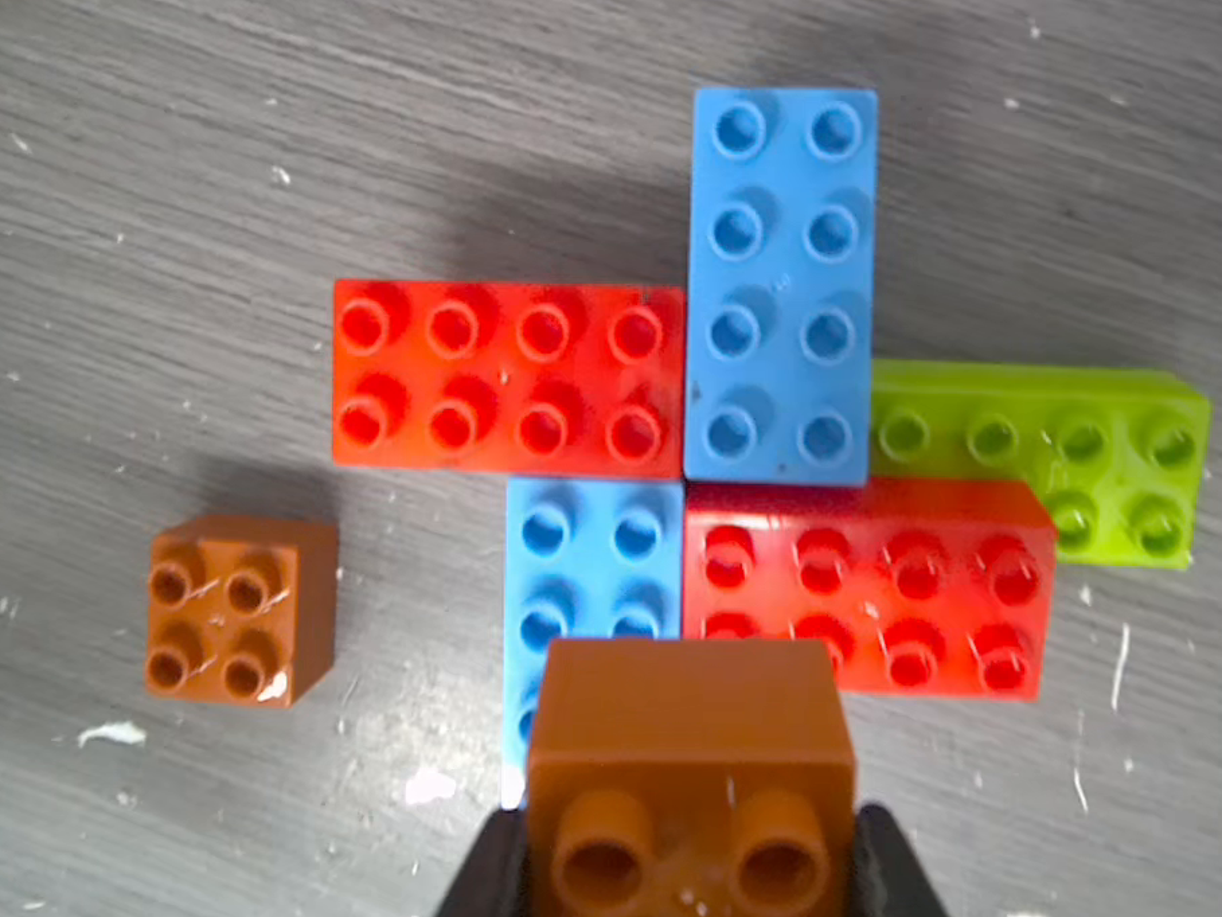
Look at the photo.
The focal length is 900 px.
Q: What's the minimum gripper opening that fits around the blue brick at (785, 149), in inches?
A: 1.2 inches
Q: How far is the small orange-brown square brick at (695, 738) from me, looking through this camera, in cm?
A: 8.5 centimetres
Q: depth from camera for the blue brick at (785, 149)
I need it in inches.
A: 6.1 inches
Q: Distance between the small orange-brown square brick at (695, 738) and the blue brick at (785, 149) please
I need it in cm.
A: 9.7 centimetres
